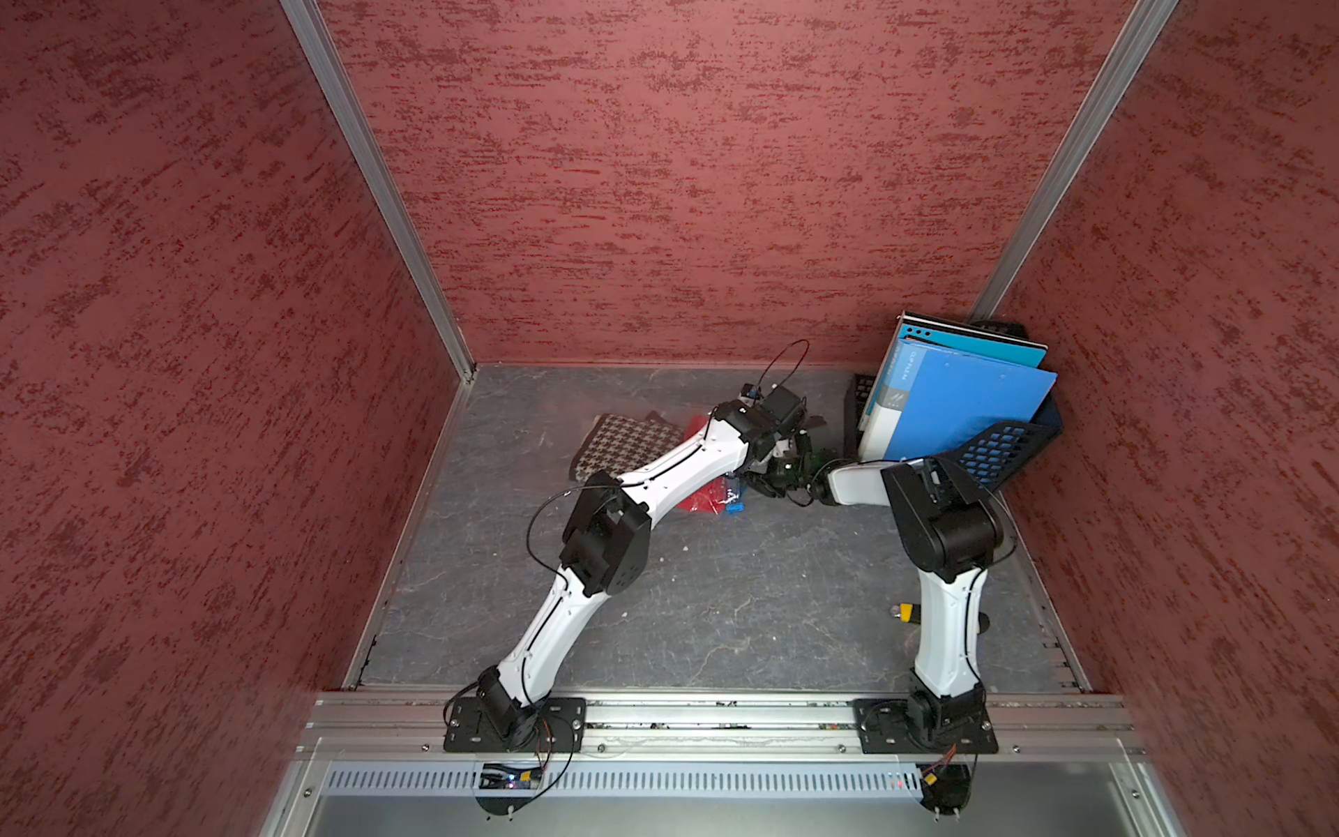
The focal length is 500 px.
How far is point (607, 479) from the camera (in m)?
0.59
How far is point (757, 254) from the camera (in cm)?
101.2
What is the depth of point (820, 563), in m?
0.93
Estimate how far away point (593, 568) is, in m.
0.59
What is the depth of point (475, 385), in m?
1.20
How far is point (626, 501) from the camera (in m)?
0.58
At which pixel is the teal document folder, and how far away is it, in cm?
(912, 329), 87.6 cm
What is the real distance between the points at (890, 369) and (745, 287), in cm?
36.0
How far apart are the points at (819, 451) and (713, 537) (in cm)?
26.3
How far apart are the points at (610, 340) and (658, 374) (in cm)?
14.0
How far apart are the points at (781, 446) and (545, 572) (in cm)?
49.7
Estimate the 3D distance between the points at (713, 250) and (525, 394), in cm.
54.3
